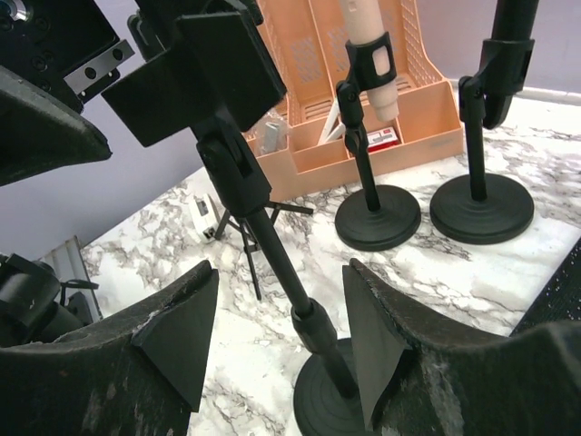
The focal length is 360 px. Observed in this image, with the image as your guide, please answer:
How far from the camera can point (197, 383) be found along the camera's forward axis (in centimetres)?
11.5

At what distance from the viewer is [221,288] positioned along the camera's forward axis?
481 millimetres

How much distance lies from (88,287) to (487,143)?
63.3cm

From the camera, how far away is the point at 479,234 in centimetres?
39.2

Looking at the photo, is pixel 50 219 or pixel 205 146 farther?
pixel 50 219

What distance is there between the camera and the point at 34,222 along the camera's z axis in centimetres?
66.3

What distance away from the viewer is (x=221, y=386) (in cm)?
37.5

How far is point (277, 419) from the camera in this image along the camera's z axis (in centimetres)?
33.3

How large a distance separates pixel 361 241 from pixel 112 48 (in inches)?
13.04

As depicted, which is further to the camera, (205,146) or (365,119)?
(365,119)

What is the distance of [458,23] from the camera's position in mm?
614

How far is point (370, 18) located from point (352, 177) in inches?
10.02

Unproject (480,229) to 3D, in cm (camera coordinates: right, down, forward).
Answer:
(20.9, 1.0, 39.4)

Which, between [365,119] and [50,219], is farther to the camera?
[50,219]

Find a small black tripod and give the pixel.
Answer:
[247, 227]

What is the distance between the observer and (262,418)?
0.337 metres

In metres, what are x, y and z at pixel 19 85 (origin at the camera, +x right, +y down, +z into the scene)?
(-0.085, -0.042, 0.109)

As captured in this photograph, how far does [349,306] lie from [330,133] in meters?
0.439

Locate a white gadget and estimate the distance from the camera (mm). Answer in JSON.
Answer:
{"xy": [201, 213], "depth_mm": 581}
